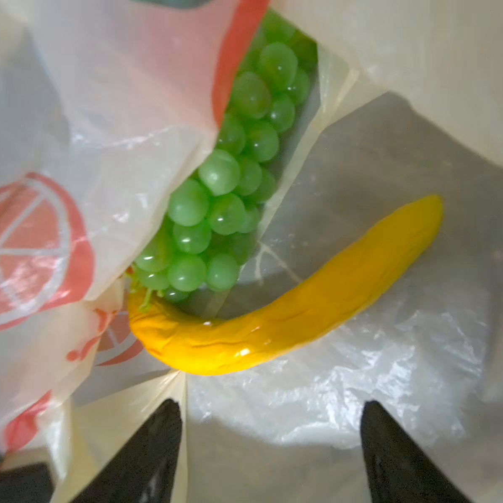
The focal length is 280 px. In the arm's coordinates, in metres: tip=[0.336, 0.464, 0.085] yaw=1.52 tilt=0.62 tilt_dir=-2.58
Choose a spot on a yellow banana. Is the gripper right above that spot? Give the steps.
Yellow banana: at (279, 322)
Spot straight below the gripper: (316, 351)
Gap right in the picture ~ -0.010 m
Gap up in the picture ~ 0.021 m
Picture right, in the arm's axes = (cos(yaw), sin(yaw)) = (cos(1.52), sin(1.52)) = (0.051, 0.999)
Picture up, in the arm's axes = (-sin(yaw), cos(yaw)) = (-0.999, 0.051)
Move = gap right * picture right + gap up * picture up = -0.010 * (0.051, 0.999) + 0.021 * (-0.999, 0.051) = (-0.021, -0.009) m
Target = tip + move = (0.336, 0.464) + (-0.021, -0.009) = (0.315, 0.455) m
Length of the move = sqrt((-0.021)**2 + (-0.009)**2) = 0.023 m
Lined up (within 0.02 m)? 0.023 >= 0.02, so no
